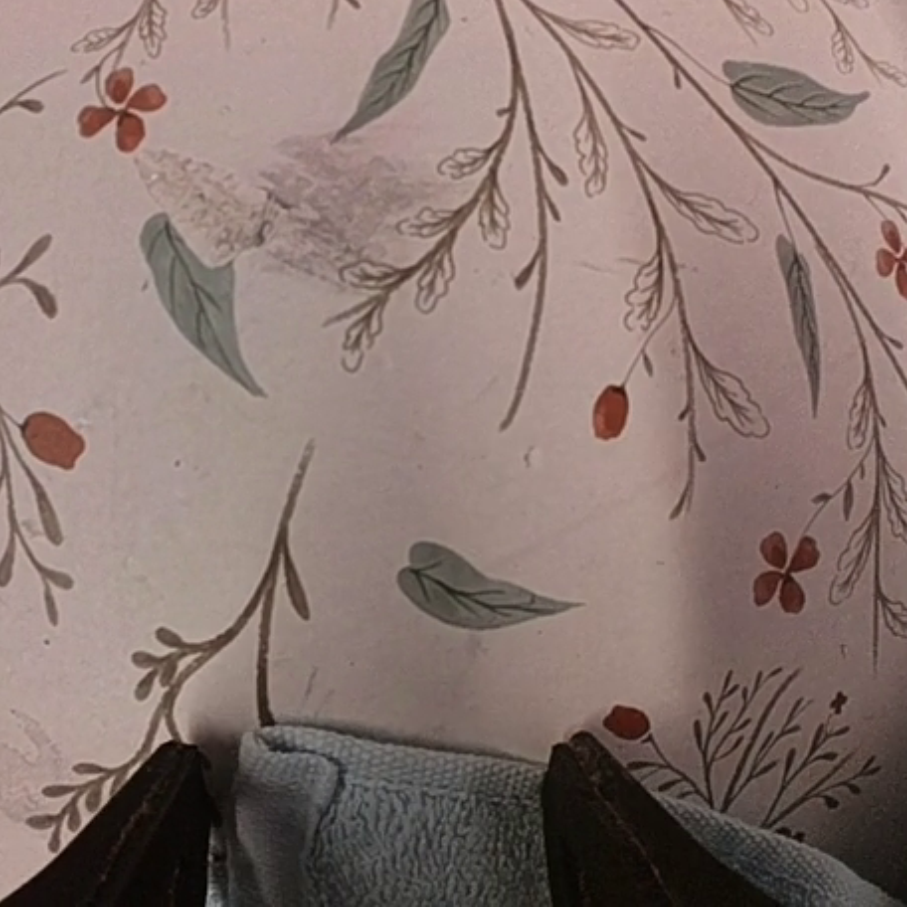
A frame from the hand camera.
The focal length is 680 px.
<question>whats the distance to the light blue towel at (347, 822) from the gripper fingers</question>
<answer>1.0 centimetres.</answer>
